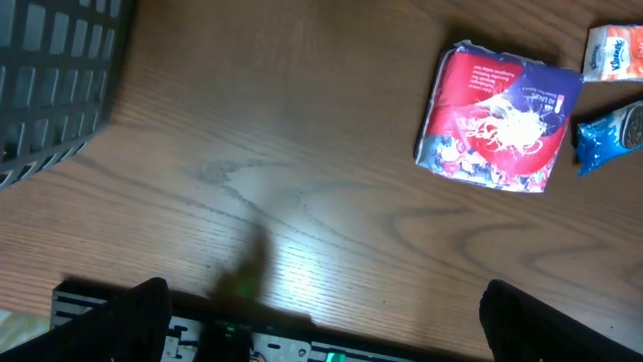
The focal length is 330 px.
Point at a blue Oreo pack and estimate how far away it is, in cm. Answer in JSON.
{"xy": [610, 137], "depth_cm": 34.8}
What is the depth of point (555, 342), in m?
0.067
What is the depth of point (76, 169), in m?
0.344
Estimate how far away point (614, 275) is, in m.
0.431
